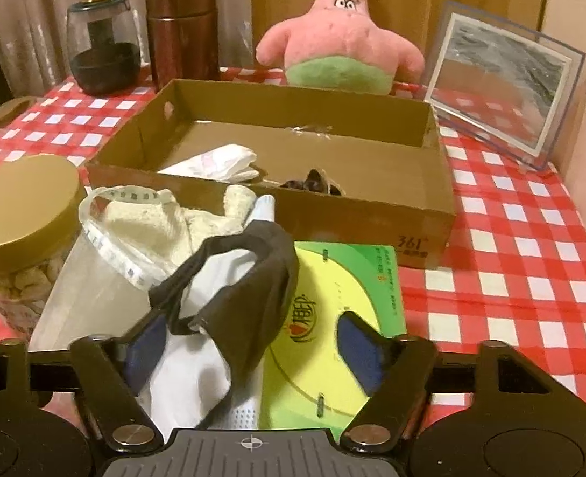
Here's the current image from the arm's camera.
(1) Figure out whether pixel <103, 230> or pixel <188, 96> is nearer the camera.
Solution: pixel <103, 230>
(2) If you measured from the camera, would pixel <447, 16> or pixel <101, 73> be closer?
Solution: pixel <447, 16>
(3) What distance is pixel <32, 259> from the camera at? [cm]
Solution: approximately 18.7 centimetres
(4) What distance is pixel <124, 79> from the camera at? [cm]
Solution: approximately 59.3 centimetres
(5) I need to know if pixel <583, 179> is closer than 30 centimetres to the camera.
Solution: no
(6) Calculate the distance from pixel <32, 259> to pixel <188, 96>. [cm]
Solution: approximately 37.3 centimetres
(7) What's the length of the vector from pixel <124, 79> to pixel <447, 16>? [cm]
Solution: approximately 52.3 centimetres
